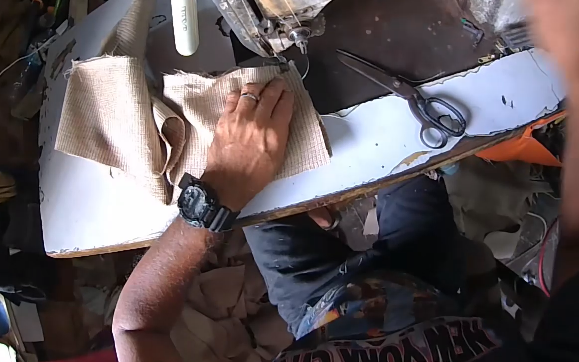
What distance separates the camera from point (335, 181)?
1.208 ft

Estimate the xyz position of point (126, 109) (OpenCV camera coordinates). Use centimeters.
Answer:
(-21.6, -8.8, 35.6)

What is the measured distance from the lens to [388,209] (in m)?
0.580

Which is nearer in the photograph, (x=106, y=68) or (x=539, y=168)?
(x=106, y=68)

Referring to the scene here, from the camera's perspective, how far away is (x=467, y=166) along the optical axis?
94.7 cm

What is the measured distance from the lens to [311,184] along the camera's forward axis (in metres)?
0.374

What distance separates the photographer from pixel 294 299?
0.577m

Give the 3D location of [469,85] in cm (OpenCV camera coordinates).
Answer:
(23.7, -11.6, 33.6)

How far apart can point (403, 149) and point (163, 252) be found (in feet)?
1.017

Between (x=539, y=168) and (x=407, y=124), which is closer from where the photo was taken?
(x=407, y=124)

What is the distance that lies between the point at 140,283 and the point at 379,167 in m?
0.321

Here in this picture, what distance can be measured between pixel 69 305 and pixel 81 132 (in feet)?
4.879

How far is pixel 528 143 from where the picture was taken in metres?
0.355

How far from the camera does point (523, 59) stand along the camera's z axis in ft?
1.030

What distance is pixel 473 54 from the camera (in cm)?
34.2

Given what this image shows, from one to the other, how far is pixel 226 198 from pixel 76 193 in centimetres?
35.6

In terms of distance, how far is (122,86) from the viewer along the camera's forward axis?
0.351 m

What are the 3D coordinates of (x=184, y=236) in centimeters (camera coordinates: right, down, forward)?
(-11.7, 6.5, 32.7)

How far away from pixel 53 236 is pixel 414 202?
70.7 centimetres

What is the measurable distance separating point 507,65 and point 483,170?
2.361ft
